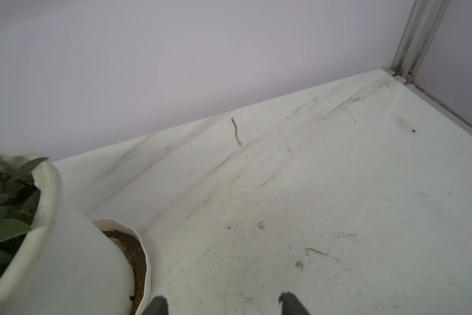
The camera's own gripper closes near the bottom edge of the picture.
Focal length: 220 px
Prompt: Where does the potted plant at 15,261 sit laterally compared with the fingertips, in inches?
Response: Lining my fingers up with the potted plant at 15,261 takes a sideways move of 3.9 in left.

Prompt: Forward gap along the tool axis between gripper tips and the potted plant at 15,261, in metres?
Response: Along the tool axis, the potted plant at 15,261 sits beyond the tool tip by 0.018 m.

